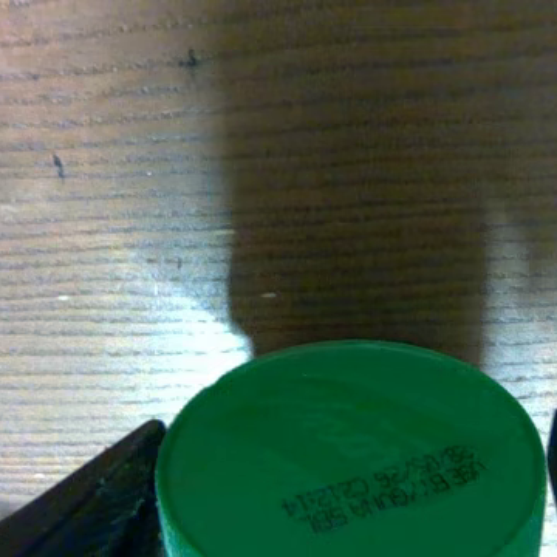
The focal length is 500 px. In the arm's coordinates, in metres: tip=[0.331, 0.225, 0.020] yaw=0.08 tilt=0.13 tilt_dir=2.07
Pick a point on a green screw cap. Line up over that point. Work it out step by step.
Green screw cap: at (353, 451)
Spot straight below the gripper: (357, 378)
Offset right in the image ≈ 0.001 m
Offset up in the image ≈ 0.010 m (as if seen from straight overhead; perspective puts the point's pixel below the landing spot)
Image right, in the arm's axes = (cos(yaw), sin(yaw)) = (cos(0.08), sin(0.08)) = (0.997, 0.080)
Image up, in the arm's axes = (-sin(yaw), cos(yaw)) = (-0.080, 0.997)
Move = offset right × image right + offset up × image up = 0.001 × (0.997, 0.080) + 0.010 × (-0.080, 0.997) = (0.000, 0.010) m
Target = tip + move = (0.331, 0.225) + (0.000, 0.010) = (0.331, 0.235) m
Distance to move = √(0.000² + 0.010²) = 0.010 m
Lined up to begin with (within 0.02 m)? 0.010 < 0.02, so yes
